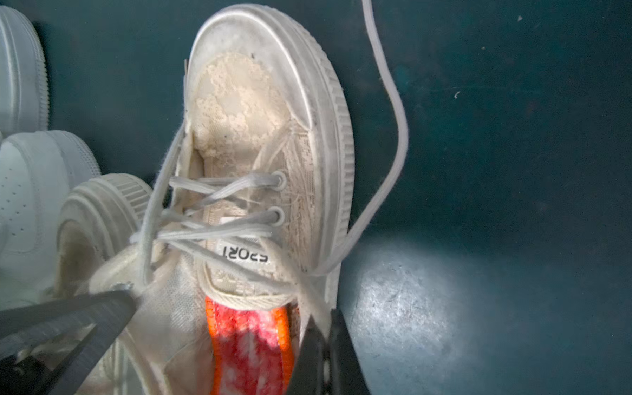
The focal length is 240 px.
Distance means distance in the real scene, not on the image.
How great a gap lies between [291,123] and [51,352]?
16.1cm

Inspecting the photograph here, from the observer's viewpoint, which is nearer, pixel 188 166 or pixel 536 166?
pixel 536 166

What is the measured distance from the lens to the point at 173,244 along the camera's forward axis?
13.6cm

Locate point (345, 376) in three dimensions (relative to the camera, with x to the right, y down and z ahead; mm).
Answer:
(8, 46, 66)

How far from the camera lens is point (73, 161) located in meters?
0.231

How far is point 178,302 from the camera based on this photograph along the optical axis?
0.150m

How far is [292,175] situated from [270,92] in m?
0.046

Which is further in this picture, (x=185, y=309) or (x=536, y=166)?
(x=185, y=309)

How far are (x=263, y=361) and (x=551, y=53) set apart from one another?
224mm

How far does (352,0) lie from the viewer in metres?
0.144

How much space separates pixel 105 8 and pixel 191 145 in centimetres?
19.8

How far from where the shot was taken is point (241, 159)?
0.495 ft

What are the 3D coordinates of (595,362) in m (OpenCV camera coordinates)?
(0.139, 0.077, 0.118)

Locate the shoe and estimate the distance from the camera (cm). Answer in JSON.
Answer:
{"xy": [241, 94], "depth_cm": 14.1}

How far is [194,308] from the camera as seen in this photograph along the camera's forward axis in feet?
0.509

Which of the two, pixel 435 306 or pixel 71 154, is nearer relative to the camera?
pixel 435 306

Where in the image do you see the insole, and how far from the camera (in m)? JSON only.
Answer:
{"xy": [249, 346], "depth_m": 0.154}

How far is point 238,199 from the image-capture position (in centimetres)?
13.8

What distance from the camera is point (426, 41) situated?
0.132m
